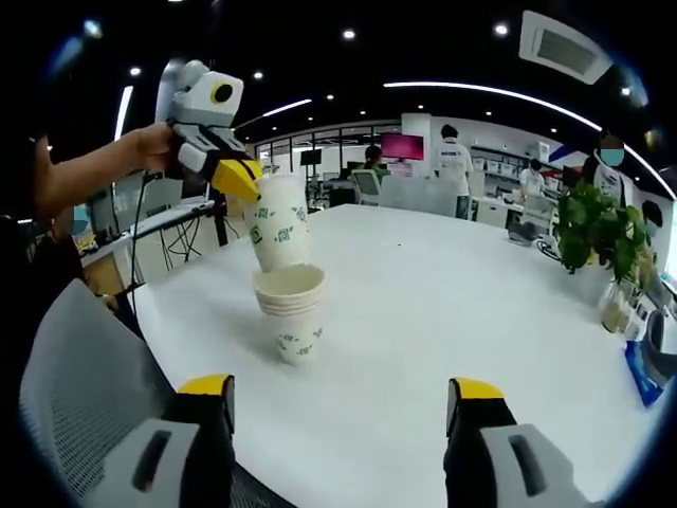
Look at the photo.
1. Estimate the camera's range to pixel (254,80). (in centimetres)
250.1cm, roughly.
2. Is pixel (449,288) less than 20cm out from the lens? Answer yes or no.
no
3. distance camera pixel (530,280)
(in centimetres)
It's about 34.2cm away.
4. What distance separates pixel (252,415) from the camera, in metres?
It's 0.168m away.
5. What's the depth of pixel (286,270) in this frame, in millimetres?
194mm from the camera.
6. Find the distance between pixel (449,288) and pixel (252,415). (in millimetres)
approx 337mm
